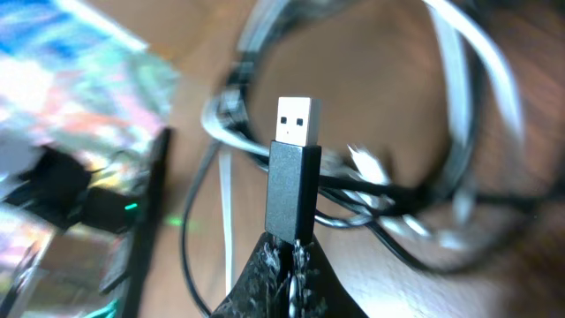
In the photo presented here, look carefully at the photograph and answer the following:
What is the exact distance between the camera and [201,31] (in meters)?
0.79

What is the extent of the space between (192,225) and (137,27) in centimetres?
68.2

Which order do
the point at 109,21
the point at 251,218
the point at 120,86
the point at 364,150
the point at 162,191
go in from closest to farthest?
the point at 364,150
the point at 251,218
the point at 162,191
the point at 109,21
the point at 120,86

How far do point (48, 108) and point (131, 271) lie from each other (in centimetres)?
84.5

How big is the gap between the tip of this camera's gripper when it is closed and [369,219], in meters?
0.09

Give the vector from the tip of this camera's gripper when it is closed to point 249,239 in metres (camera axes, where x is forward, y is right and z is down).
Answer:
(0.142, -0.025, 0.033)

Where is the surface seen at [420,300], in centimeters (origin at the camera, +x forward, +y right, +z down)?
(12.7, 6.3, 6.4)

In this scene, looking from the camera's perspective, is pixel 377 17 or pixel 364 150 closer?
pixel 364 150

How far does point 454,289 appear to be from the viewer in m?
0.12

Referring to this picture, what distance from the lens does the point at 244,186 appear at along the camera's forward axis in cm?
27.9

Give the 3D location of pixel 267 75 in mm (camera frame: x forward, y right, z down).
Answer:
(359, -16, -103)

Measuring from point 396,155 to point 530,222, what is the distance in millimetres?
70

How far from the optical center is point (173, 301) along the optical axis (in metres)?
0.28

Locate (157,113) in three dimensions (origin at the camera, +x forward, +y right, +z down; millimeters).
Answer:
(975, -418, -151)

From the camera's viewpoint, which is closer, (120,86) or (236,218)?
(236,218)

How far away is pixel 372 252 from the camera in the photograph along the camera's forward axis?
0.15 m

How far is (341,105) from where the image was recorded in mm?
227

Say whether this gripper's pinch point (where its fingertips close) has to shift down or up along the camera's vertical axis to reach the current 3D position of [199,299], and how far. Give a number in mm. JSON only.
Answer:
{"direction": "down", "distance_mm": 90}

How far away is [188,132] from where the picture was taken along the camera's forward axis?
49.2cm

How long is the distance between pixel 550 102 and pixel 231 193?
0.24 m

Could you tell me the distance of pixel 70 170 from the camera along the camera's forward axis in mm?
367

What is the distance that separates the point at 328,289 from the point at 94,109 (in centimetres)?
108.8

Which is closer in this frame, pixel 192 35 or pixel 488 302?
pixel 488 302

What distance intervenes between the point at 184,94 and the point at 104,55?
1.307 feet

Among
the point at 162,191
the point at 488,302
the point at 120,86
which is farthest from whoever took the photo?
the point at 120,86

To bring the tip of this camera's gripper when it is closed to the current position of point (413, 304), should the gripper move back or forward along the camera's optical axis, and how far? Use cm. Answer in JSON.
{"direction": "forward", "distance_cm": 3.3}

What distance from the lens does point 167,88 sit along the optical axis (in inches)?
36.33
